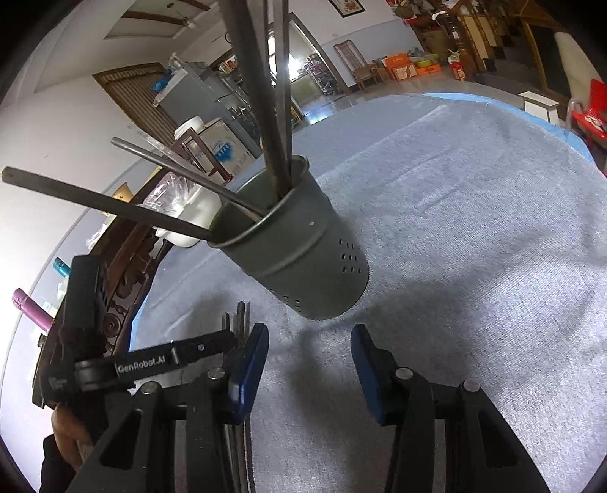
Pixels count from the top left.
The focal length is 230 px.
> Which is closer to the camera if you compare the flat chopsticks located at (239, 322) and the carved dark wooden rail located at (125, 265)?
the flat chopsticks
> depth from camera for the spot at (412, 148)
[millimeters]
about 247 mm
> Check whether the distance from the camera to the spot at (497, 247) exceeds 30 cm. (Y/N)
N
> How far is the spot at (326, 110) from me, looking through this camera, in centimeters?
about 316.8 cm
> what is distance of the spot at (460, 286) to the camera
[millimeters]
about 127 mm
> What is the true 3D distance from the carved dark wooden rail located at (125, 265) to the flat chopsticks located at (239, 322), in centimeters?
about 50.2 cm
